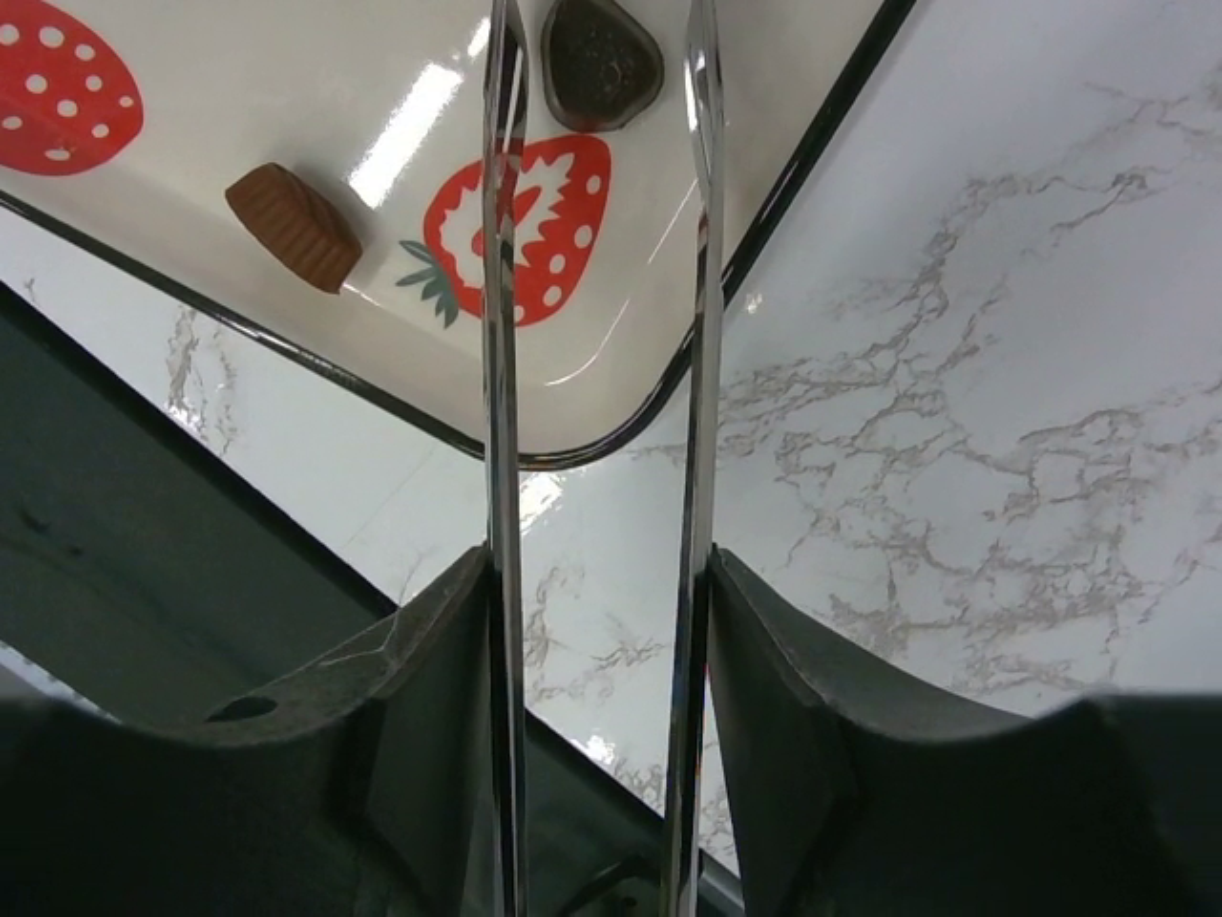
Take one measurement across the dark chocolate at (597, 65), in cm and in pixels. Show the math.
Actual size ≈ 3.0 cm
Edges: (543, 65), (663, 65)
Apparent size = 663 - 543 = 120 px
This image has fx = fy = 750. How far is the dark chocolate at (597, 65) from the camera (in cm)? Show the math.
Distance from the camera = focal length * actual size / apparent size = 750 * 3.0 / 120 = 18.8 cm
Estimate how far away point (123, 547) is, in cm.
25.9
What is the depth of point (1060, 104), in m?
0.190
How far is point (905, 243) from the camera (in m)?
0.206
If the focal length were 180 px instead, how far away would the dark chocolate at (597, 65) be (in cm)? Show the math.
Distance from the camera = focal length * actual size / apparent size = 180 * 3.0 / 120 = 4.5 cm
